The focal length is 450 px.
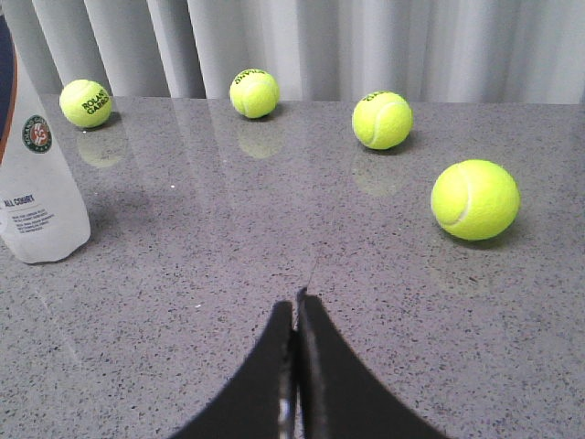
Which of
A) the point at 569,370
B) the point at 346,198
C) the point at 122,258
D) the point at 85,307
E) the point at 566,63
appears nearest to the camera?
the point at 569,370

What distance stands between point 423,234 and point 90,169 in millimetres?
401

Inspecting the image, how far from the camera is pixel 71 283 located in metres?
0.384

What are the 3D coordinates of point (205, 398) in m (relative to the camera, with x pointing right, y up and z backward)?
(-0.053, -0.118, -0.284)

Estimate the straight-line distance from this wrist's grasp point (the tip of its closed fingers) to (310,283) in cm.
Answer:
24.3

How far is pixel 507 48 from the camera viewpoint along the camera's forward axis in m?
0.603

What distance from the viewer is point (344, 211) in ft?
1.423

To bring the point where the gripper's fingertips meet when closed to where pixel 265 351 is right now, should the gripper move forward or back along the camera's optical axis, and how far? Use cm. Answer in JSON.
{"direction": "back", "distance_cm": 3.0}

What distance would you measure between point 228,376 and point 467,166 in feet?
0.795

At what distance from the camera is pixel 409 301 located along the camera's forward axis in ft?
1.092

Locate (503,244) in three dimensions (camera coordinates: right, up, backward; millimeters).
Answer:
(177, -30, -376)

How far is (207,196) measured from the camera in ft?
1.576

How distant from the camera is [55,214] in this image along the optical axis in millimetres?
390

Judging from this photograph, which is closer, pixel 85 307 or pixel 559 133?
pixel 85 307

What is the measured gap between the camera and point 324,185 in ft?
1.561

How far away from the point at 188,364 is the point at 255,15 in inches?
20.66

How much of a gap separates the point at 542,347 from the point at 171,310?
26.0 centimetres

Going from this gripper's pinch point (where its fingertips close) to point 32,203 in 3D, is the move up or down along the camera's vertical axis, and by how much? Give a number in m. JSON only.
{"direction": "up", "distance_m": 0.036}

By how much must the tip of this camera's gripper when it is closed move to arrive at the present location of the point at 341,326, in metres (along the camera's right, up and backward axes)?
(0.034, -0.051, -0.203)

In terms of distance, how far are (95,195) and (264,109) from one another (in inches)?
9.69

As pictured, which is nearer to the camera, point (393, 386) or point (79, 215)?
point (393, 386)

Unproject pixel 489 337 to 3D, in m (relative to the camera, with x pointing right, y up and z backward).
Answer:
(0.133, -0.086, -0.301)

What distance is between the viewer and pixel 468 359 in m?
0.289

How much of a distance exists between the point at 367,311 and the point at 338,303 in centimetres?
2.2

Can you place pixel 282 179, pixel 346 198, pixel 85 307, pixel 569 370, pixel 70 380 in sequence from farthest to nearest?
pixel 282 179 > pixel 346 198 > pixel 85 307 > pixel 70 380 > pixel 569 370

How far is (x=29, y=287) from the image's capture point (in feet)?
1.262

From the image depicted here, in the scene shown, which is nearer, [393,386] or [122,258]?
[393,386]
